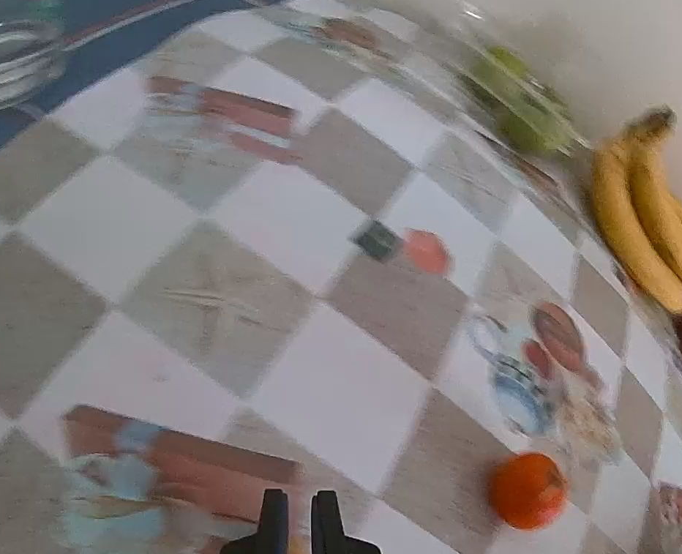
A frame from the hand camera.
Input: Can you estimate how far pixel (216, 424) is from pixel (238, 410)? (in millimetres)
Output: 11 millimetres
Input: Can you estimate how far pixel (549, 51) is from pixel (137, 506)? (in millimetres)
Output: 519 millimetres
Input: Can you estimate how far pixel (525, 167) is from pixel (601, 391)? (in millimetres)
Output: 191 millimetres
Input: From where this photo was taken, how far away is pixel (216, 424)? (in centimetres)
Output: 15.9 centimetres
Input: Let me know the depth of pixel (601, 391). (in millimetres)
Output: 261 millimetres
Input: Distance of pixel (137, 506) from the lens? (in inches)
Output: 5.2 inches
